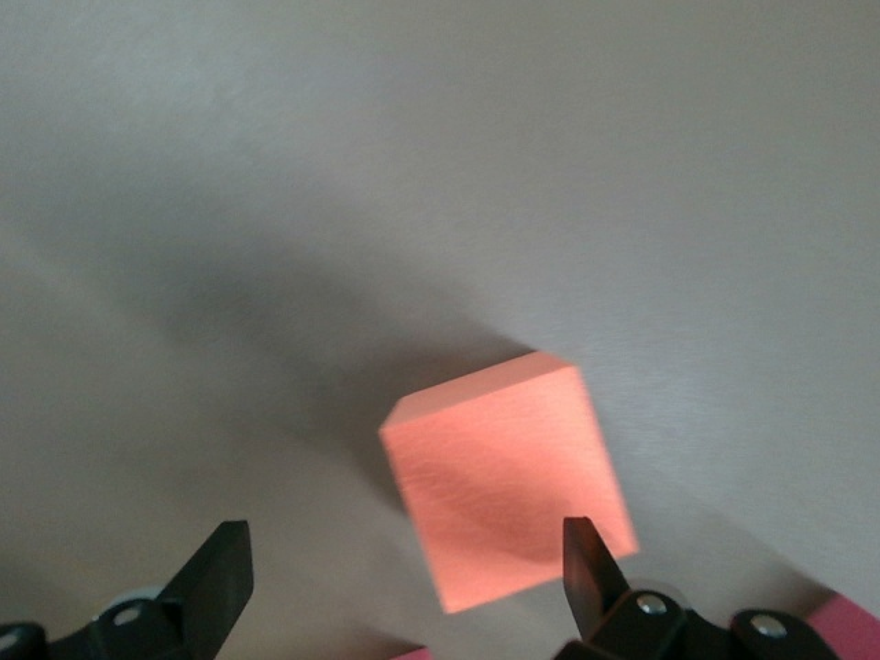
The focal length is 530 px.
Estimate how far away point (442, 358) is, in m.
0.21
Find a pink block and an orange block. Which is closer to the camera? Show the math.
Pink block: pixel (850, 631), depth ≈ 20.3 cm
Orange block: pixel (497, 450), depth ≈ 14.8 cm
Comparison: 14.8 < 20.3
Closer: orange block
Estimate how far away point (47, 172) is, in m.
0.21
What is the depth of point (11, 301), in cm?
21.2
